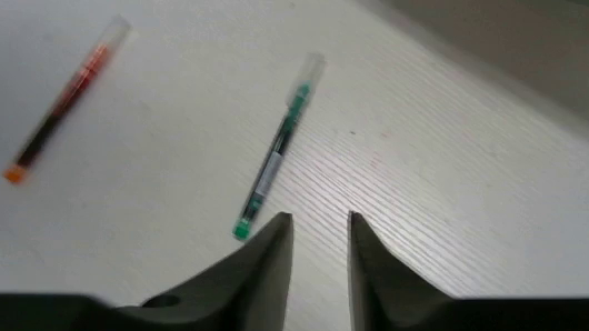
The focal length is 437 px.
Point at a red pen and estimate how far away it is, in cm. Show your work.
Position in the image: (63, 113)
Edges: (10, 182), (125, 20)
Apparent size = sqrt((125 - 10)**2 + (182 - 20)**2) = 199 px
True size ~ 14.2 cm
Depth = focal length * true size / apparent size = 437 * 14.2 / 199 = 31.2 cm
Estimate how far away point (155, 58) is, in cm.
32.0
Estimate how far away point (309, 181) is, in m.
0.287
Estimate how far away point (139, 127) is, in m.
0.302
